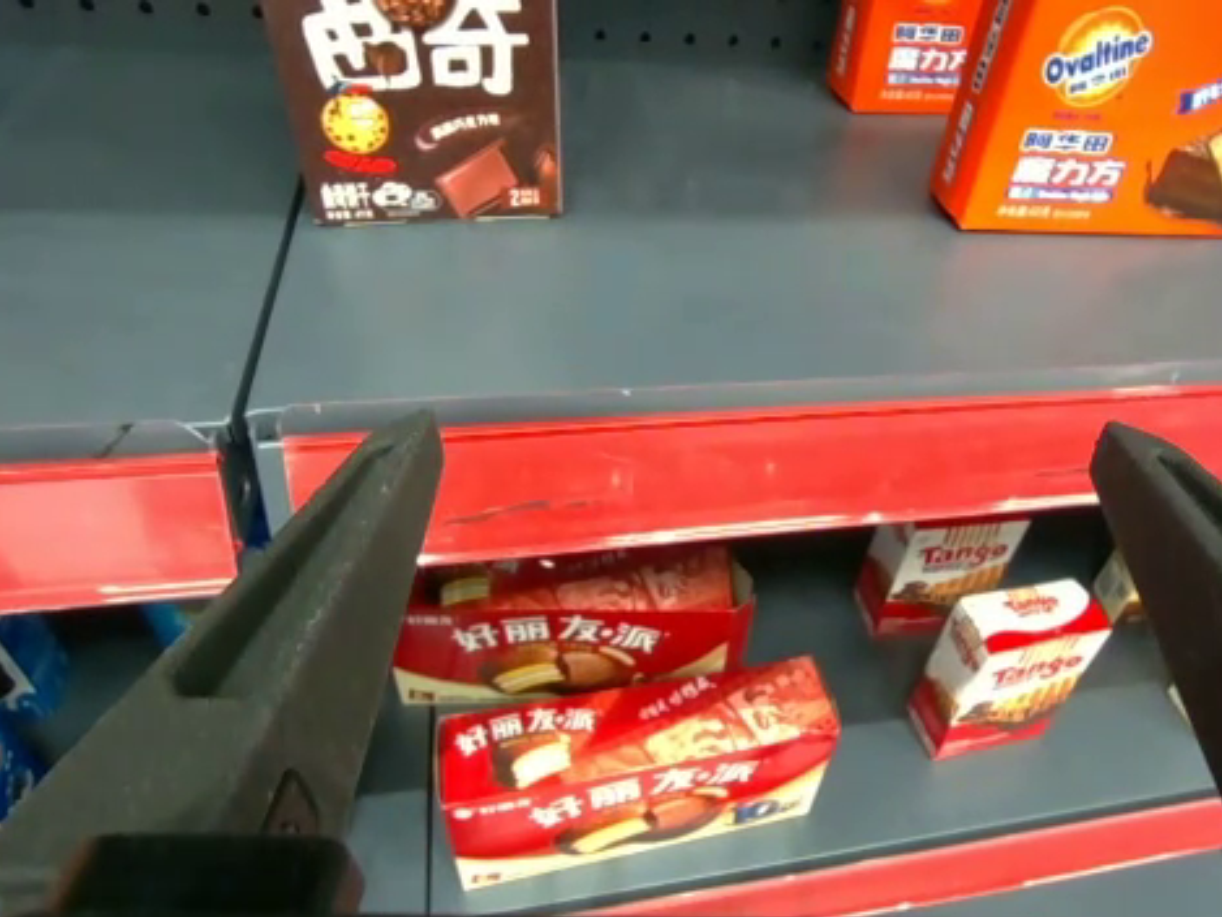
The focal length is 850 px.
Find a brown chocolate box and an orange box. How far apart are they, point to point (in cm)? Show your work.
Brown chocolate box: at (418, 76), depth ≈ 28.2 cm
Orange box: at (1160, 115), depth ≈ 32.4 cm
Offset in the image plane ≈ 26.9 cm
Depth offset = 32.4 - 28.2 = 4.2 cm
Straight-line distance = sqrt(offset in the image plane^2 + depth offset^2) = sqrt(26.9^2 + 4.2^2) = 27.2 cm
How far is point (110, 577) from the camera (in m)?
0.24
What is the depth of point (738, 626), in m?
0.57
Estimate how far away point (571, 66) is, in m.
0.45
